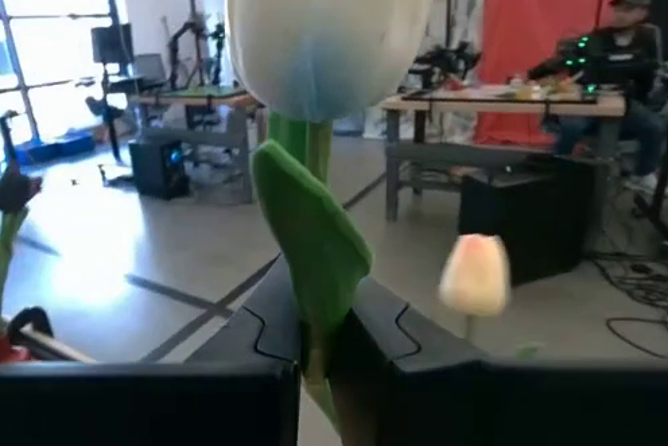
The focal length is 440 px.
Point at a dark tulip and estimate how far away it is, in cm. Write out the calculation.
Pixel: (16, 189)
Edge pixels: (3, 212), (25, 176)
Apparent size = sqrt((25 - 3)**2 + (212 - 176)**2) = 42 px
True size ~ 4.3 cm
Depth = focal length * true size / apparent size = 440 * 4.3 / 42 = 45.0 cm
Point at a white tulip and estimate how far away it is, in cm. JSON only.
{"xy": [327, 16], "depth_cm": 7.2}
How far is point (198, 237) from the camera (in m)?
2.974
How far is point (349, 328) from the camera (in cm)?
7.5
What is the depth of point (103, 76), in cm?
391.9
